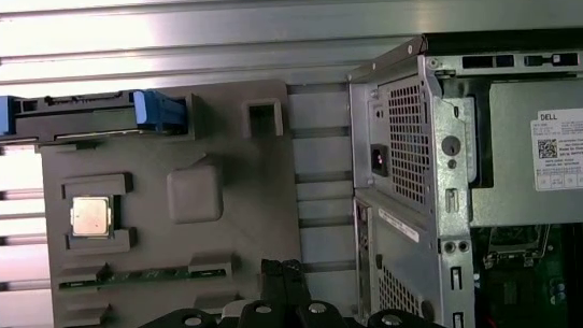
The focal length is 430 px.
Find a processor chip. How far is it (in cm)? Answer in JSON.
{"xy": [90, 211], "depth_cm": 35.4}
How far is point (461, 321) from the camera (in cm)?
20.4
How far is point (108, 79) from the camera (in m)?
0.377
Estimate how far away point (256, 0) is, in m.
0.382
